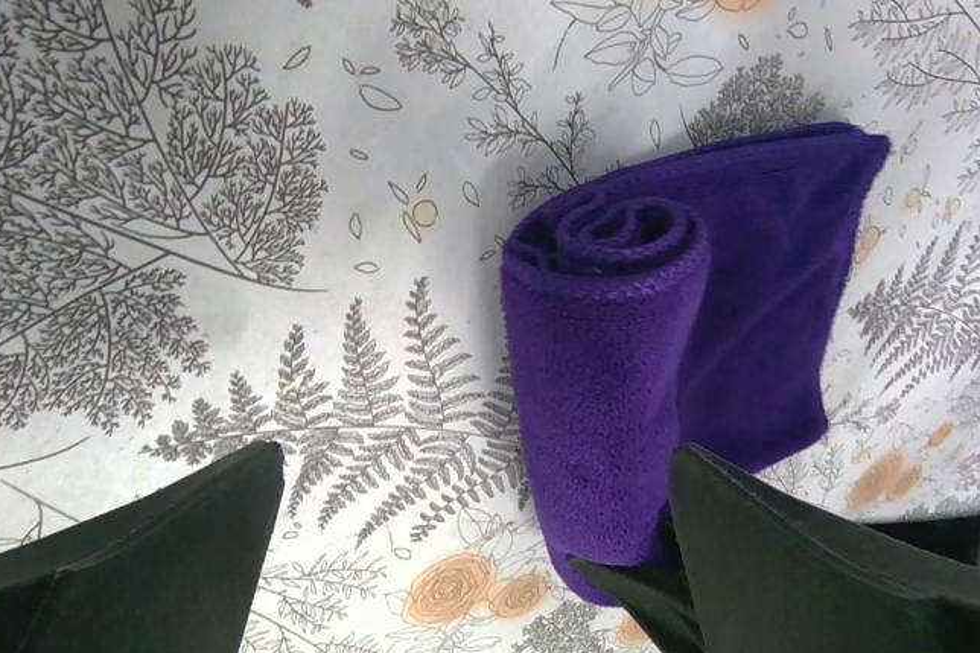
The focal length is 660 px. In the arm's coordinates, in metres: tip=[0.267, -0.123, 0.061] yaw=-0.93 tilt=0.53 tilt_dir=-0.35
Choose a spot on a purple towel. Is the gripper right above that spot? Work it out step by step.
Purple towel: at (677, 267)
Going straight down, the gripper lands at: (388, 338)
Offset right in the image ≈ 0.060 m
Offset up in the image ≈ 0.030 m
Image right, in the arm's axes = (cos(yaw), sin(yaw)) = (cos(-0.93), sin(-0.93)) = (0.598, -0.802)
Image up, in the arm's axes = (-sin(yaw), cos(yaw)) = (0.802, 0.598)
Move = offset right × image right + offset up × image up = 0.060 × (0.598, -0.802) + 0.030 × (0.802, 0.598) = (0.060, -0.030) m
Target = tip + move = (0.267, -0.123) + (0.060, -0.030) = (0.327, -0.153) m
Length of the move = √(0.060² + (-0.030)²) = 0.067 m
Lined up (within 0.02 m)? 0.067 ≥ 0.02, so no
